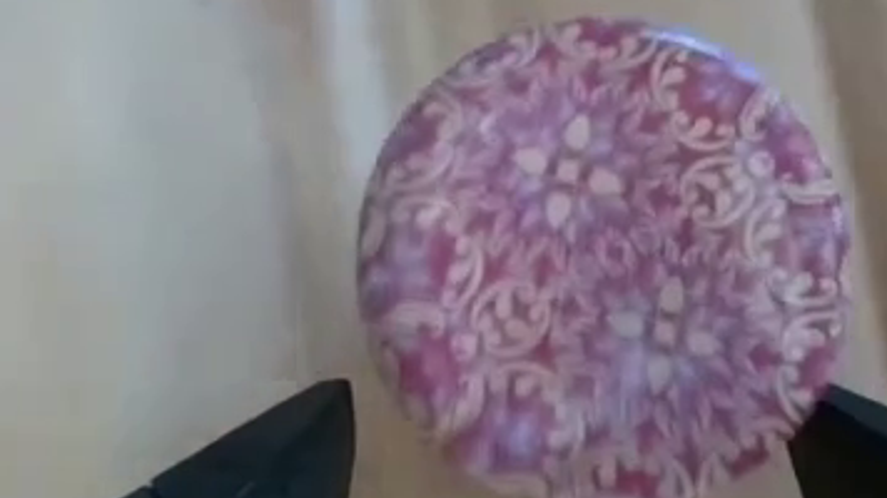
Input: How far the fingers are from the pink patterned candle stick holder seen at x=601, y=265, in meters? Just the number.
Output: 0.029
